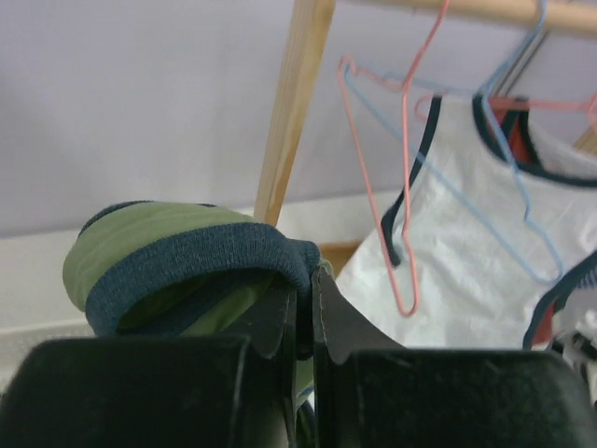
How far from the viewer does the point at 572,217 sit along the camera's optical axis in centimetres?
49.3

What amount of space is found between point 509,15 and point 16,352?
733mm

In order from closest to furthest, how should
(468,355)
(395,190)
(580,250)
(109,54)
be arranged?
(468,355)
(580,250)
(109,54)
(395,190)

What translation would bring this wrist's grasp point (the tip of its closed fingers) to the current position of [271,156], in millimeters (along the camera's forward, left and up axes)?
(243, 35, 92)

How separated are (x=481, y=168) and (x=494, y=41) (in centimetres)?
41.6

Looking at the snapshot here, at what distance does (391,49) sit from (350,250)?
0.41m

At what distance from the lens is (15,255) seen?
663 mm

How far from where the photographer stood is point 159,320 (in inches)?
4.98

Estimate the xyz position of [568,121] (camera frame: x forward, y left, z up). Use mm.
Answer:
(772, -568, 220)

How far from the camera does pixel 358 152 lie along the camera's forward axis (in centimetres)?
85.9

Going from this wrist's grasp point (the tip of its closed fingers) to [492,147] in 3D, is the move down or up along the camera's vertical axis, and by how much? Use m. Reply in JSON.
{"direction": "up", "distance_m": 0.131}

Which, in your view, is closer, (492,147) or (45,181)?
(492,147)

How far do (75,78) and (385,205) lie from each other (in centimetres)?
75.2

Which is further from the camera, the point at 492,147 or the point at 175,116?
the point at 175,116

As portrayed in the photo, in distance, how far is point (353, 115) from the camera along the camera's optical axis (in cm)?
78.6

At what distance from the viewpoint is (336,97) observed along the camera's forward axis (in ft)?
2.42

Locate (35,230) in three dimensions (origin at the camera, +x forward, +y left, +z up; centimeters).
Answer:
(70.0, 52.0, -1.1)

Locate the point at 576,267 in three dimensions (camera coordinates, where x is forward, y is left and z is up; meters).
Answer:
(0.497, -0.377, -0.059)

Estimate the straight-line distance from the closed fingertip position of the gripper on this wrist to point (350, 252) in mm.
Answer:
660

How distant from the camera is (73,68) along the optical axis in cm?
52.2

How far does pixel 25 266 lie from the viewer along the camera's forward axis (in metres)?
0.65

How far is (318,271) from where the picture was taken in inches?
5.11

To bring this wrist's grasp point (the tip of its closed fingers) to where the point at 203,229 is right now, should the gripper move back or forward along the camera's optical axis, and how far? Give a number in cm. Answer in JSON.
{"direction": "back", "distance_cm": 3.7}

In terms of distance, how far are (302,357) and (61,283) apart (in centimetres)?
69.8

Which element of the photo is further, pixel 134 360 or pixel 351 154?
pixel 351 154

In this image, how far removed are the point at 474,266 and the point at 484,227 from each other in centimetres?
6.6

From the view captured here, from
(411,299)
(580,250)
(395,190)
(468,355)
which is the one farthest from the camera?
(395,190)
